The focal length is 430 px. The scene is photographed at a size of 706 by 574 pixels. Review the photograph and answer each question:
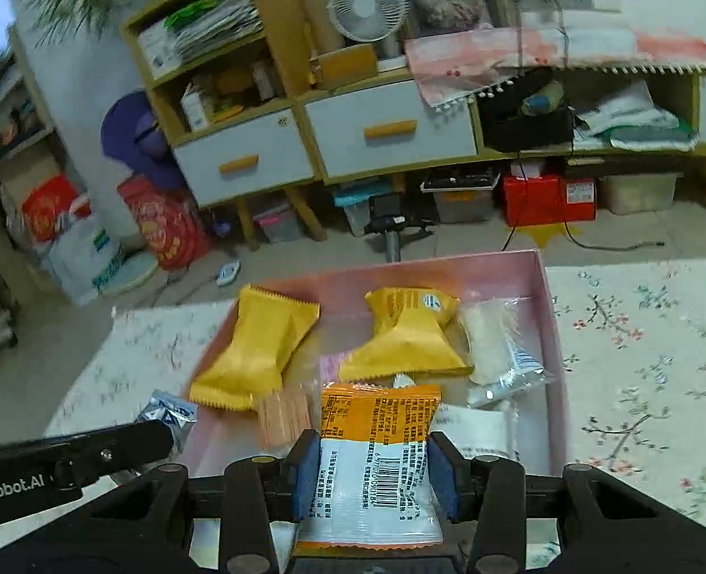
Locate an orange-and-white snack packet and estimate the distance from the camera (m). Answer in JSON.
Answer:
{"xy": [380, 450], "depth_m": 0.123}

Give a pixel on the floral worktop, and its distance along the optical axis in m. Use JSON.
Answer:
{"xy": [689, 381], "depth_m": 0.211}

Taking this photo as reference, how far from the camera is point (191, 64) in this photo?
91.2cm

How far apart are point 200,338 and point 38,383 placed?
1.241 meters

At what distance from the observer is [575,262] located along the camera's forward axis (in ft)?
2.716

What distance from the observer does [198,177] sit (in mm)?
1093

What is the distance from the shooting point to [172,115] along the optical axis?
1039 mm

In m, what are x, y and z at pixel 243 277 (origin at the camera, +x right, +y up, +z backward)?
(-0.307, 0.030, -1.170)

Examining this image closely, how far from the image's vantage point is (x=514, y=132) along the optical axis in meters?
0.845

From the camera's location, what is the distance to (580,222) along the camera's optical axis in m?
0.932

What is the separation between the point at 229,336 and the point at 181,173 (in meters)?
1.023

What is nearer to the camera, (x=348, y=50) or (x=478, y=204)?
(x=348, y=50)

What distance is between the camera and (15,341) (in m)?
1.490

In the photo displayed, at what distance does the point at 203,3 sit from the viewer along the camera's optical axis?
805 mm

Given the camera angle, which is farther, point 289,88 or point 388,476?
point 289,88

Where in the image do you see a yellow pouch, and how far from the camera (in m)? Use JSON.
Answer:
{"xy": [254, 353], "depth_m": 0.300}

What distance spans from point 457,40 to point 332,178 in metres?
0.455

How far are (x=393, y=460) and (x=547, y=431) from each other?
0.146m

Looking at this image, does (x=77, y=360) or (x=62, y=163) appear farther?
(x=62, y=163)

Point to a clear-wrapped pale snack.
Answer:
(500, 347)

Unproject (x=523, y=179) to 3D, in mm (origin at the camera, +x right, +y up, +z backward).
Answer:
(396, 263, -930)
